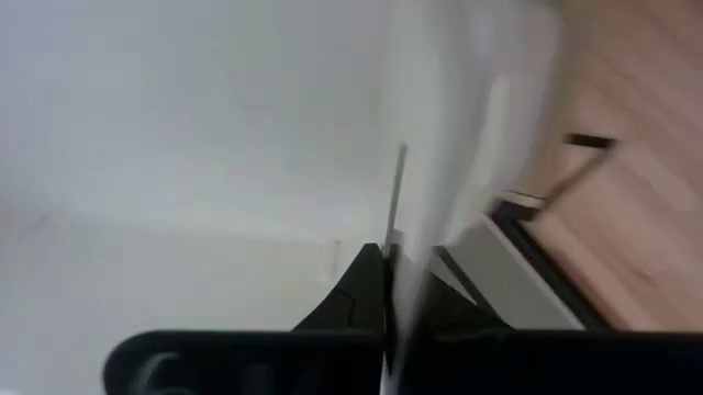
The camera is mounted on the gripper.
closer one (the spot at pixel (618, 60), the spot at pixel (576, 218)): the spot at pixel (618, 60)
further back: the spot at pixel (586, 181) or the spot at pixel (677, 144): the spot at pixel (586, 181)
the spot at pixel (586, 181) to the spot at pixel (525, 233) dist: 10 cm
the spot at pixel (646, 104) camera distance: 31 cm
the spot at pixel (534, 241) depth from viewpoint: 43 cm
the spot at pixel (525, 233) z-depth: 44 cm
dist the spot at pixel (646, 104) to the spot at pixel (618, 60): 5 cm
